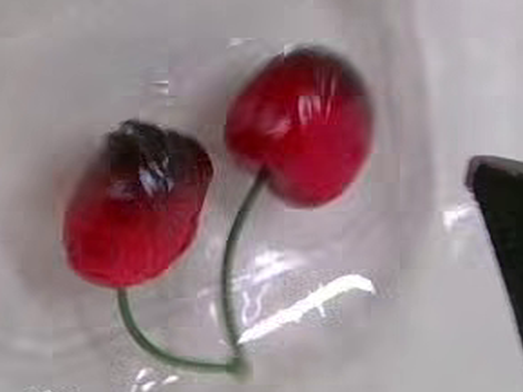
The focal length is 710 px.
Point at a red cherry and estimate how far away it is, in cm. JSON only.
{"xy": [299, 125], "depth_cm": 13.7}
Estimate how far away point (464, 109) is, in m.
0.165
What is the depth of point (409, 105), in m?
0.161
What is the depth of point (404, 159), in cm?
16.2
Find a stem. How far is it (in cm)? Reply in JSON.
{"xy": [234, 367], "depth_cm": 15.6}
